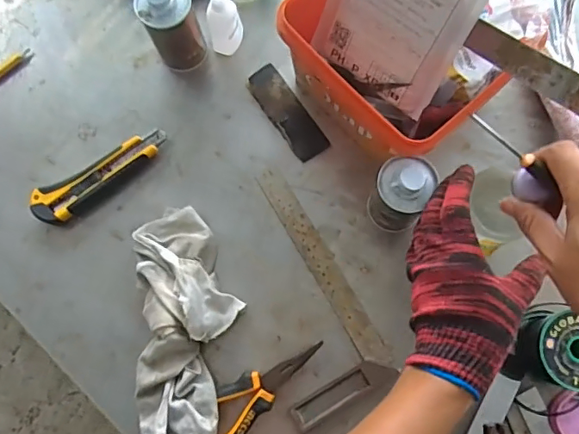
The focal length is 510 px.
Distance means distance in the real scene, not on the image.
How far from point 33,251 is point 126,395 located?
178mm

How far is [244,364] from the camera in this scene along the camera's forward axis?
1.675ft

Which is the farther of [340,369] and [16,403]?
[16,403]

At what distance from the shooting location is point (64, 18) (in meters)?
0.603

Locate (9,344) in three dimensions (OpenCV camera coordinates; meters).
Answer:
(-0.677, 0.311, 1.268)

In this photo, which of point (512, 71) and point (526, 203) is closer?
point (526, 203)

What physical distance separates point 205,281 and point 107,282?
0.110m

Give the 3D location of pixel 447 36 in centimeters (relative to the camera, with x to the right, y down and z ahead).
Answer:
(13.8, -15.7, 43.9)

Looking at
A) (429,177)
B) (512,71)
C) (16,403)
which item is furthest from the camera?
(16,403)

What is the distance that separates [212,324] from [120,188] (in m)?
0.180

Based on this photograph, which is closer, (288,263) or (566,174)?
(566,174)

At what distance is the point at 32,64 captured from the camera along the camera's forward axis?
0.590m

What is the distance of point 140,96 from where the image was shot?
1.895 ft

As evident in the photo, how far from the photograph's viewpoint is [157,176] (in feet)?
1.813

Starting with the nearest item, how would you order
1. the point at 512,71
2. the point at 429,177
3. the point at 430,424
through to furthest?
the point at 430,424
the point at 512,71
the point at 429,177

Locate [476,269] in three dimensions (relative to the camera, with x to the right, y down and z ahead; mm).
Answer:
(147, 41, 394)

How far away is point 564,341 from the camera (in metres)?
0.439

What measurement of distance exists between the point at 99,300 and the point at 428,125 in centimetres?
36.8

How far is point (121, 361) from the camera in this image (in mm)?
516

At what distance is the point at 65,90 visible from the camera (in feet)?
1.907

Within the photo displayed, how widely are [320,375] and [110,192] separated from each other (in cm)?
28.9

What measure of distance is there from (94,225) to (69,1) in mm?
272

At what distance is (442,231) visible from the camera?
1.348ft
